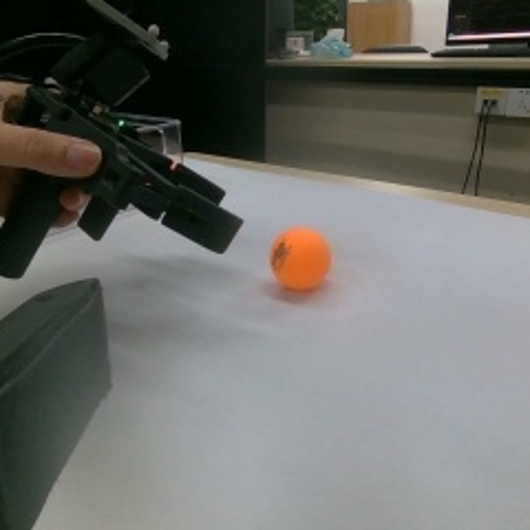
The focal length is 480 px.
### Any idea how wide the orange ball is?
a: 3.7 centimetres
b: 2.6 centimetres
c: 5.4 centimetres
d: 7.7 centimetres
a

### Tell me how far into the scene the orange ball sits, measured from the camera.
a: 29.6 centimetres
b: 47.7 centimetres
a

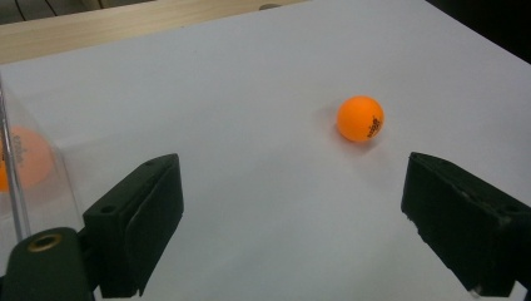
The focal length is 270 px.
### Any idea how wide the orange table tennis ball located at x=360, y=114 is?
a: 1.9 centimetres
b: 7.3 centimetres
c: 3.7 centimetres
c

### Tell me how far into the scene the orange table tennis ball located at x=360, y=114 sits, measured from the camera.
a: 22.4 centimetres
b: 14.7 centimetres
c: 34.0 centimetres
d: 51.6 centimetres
a

